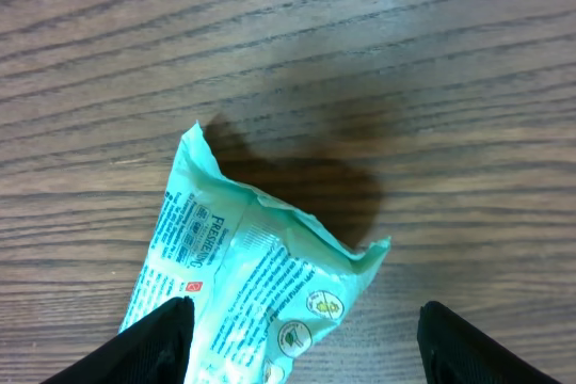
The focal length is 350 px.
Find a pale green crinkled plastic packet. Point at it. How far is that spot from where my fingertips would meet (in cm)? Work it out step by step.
Where the fingertips would meet: pixel (307, 317), depth: about 9.5 cm
Pale green crinkled plastic packet: pixel (245, 255), depth: about 10.6 cm
Forward = object depth - fingertip depth = 10.6 - 9.5 = 1.1 cm
Right of the fingertips: about -1.9 cm
Down from the fingertips: about -1.5 cm
Distance = sqrt(forward^2 + right^2 + down^2) = sqrt(1.1^2 + (-1.9)^2 + (-1.5)^2) = 2.7 cm
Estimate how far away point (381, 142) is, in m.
0.126
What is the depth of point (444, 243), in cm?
13.5
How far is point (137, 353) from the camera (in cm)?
6.7
